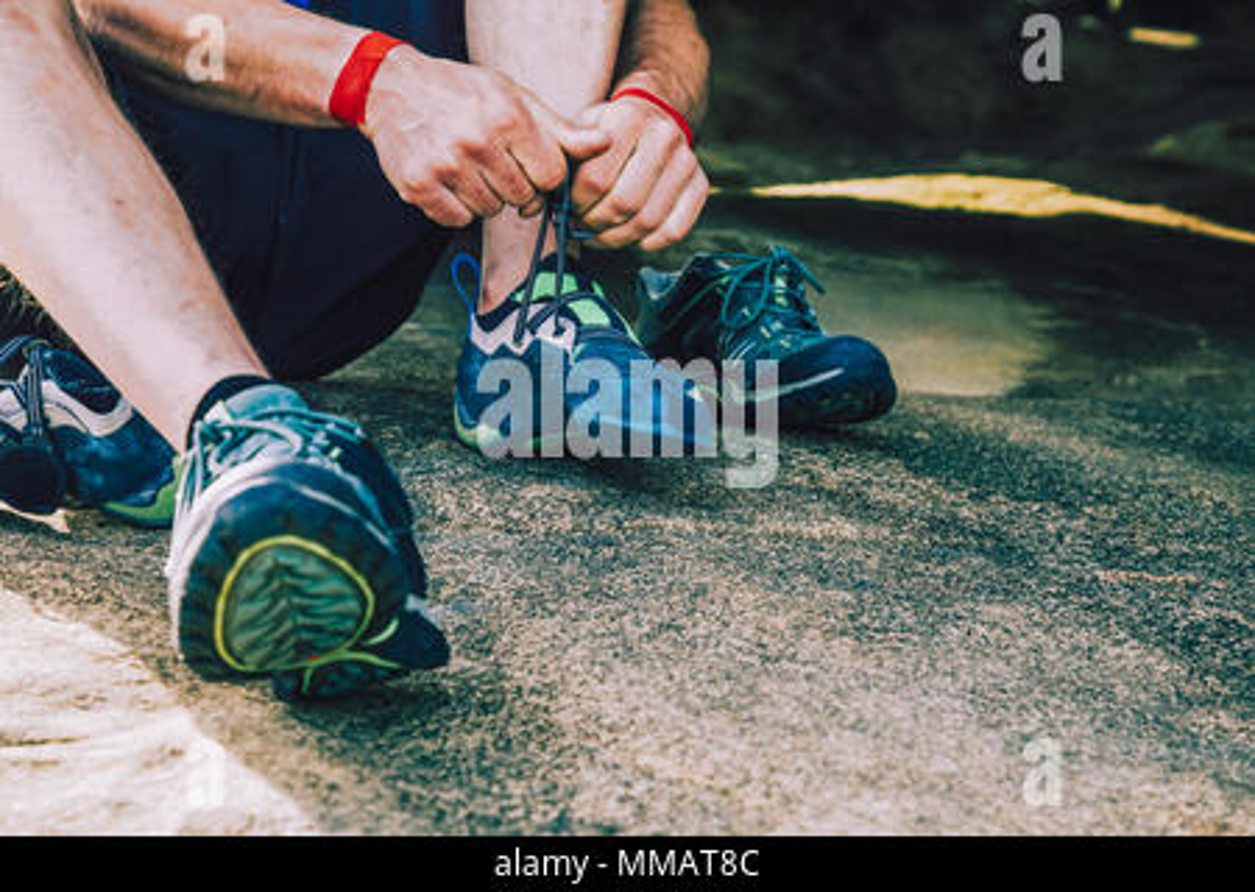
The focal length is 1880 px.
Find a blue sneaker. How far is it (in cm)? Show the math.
Position in the image: (291, 544)
Opposite edges: (232, 397), (358, 681)
Size in the image = √((358 − 232)² + (681 − 397)²) = 311 px
Real size ≈ 15.0 cm
Distance = focal length × real size / size in the image = 1880 × 15.0 / 311 = 90.7 cm
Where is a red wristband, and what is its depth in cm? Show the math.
Position in the image: (361, 79)
Opposite edges: (341, 121), (383, 34)
Size in the image = √((383 − 341)² + (121 − 34)²) = 97 px
Real size ≈ 6.0 cm
Distance = focal length × real size / size in the image = 1880 × 6.0 / 97 = 116.3 cm
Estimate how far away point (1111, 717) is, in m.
1.008
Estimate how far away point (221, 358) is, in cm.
101.3
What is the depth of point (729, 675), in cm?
101.8
